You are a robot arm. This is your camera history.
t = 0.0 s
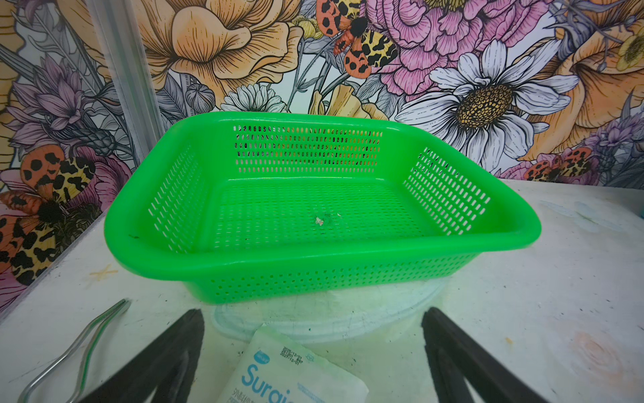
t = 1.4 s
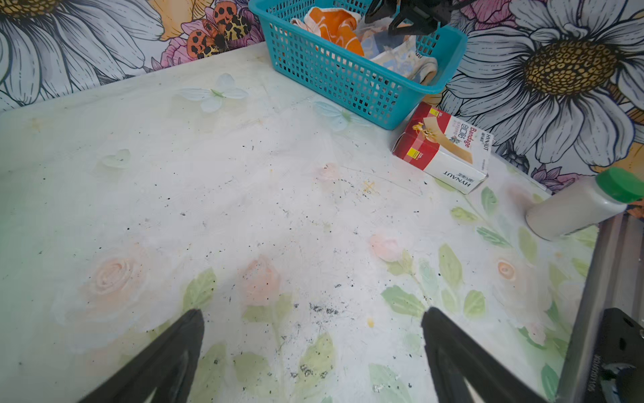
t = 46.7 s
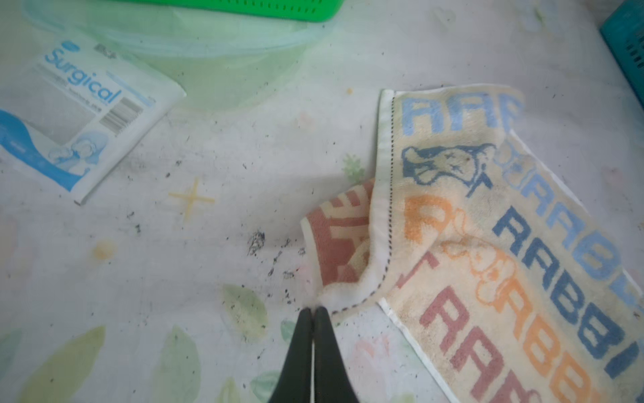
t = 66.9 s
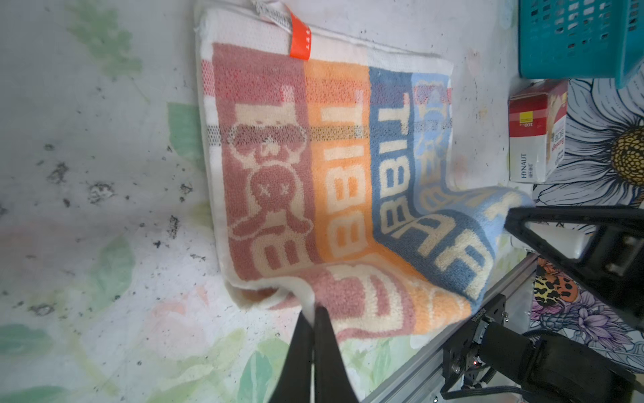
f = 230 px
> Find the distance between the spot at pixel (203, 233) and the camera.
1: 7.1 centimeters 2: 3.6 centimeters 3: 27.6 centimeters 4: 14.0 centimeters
4
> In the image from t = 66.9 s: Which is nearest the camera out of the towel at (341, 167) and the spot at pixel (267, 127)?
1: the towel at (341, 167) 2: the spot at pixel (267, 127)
2
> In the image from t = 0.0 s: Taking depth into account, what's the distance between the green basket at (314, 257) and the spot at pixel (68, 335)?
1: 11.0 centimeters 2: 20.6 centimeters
2
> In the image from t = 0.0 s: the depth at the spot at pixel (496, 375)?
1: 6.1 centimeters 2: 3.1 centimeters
1
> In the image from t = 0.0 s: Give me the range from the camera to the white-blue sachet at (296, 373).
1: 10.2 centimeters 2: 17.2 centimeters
2
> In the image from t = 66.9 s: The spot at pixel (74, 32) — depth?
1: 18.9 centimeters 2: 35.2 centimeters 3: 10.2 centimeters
3
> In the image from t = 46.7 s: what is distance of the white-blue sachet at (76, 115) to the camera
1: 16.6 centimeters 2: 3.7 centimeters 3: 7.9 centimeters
1
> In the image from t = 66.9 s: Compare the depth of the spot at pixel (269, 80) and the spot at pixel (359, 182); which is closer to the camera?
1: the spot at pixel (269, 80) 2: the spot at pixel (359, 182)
1
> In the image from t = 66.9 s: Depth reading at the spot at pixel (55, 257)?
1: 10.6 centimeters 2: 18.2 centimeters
1
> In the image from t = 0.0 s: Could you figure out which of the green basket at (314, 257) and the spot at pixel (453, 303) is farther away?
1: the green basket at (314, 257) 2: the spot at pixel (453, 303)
2
